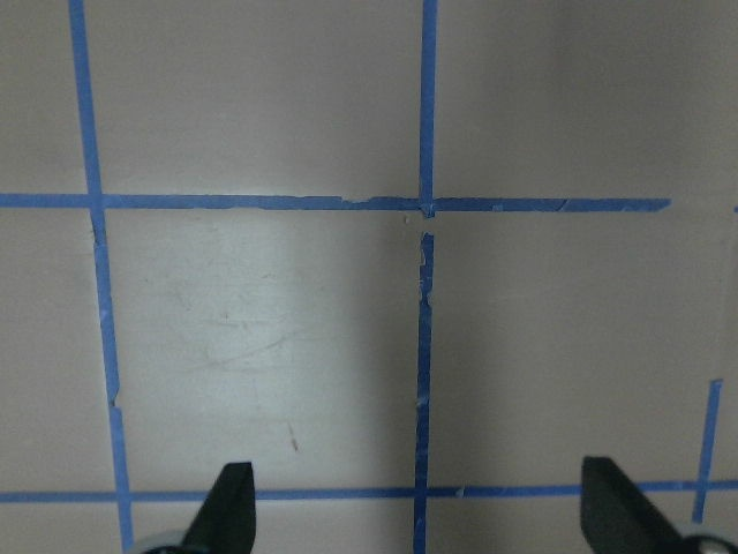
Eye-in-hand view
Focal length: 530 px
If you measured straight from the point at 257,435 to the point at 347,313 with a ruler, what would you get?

4.9 inches

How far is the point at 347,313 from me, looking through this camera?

16.1 inches

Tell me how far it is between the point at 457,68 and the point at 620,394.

11.3 inches

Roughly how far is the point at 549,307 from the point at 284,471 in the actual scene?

9.8 inches

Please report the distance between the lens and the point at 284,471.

17.1 inches

